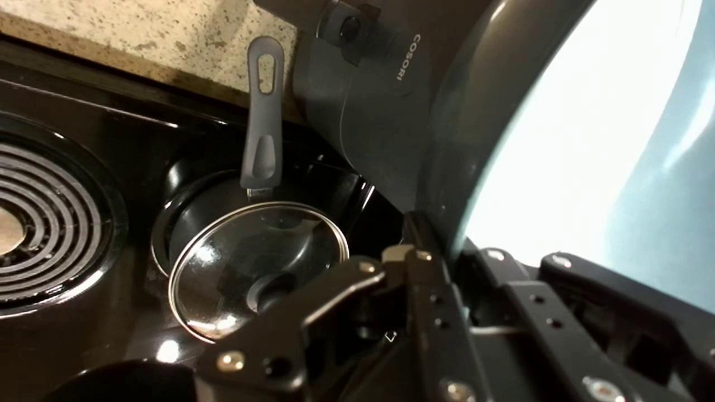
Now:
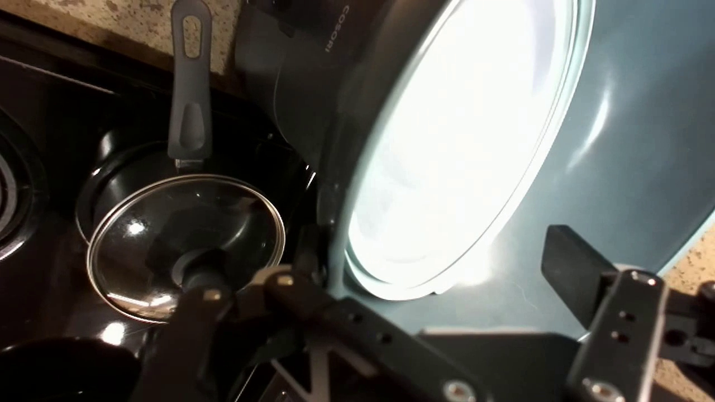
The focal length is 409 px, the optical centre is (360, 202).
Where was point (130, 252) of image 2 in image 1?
[205, 278]
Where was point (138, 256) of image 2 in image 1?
[211, 282]
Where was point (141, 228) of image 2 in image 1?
[218, 256]
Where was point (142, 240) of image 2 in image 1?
[217, 267]
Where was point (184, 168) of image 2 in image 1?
[255, 197]
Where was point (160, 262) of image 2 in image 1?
[233, 288]
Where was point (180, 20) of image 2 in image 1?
[255, 59]
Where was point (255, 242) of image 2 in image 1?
[319, 264]
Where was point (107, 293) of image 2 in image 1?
[185, 319]
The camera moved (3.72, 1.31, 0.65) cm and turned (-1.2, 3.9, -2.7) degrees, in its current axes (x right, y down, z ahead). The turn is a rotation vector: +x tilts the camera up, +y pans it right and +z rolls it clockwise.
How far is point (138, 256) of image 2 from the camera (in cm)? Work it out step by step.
Match in image 1: (211, 282)
Lens distortion: small
Without the rotation = (211, 282) rotated by (1.2, -3.9, 2.7) degrees = (176, 267)
Parallax in x = 176 − 138 = 38 px
Pixels from centre = 176 − 360 = -184 px
Depth = (focal length × move right − pixels from centre × move ahead) / parallax = (409 × 3.72 − (-184) × 0.65) / 38 = (1521.48 − (-119.6)) / 38 = 1641.08 / 38 = 43.2 cm
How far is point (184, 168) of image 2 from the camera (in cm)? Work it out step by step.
Match in image 1: (255, 197)
Lens distortion: small
Without the rotation = (255, 197) rotated by (1.2, -3.9, 2.7) degrees = (225, 183)
Parallax in x = 225 − 184 = 41 px
Pixels from centre = 225 − 360 = -135 px
Depth = (focal length × move right − pixels from centre × move ahead) / parallax = (409 × 3.72 − (-135) × 0.65) / 41 = (1521.48 − (-87.75)) / 41 = 1609.23 / 41 = 39.2 cm
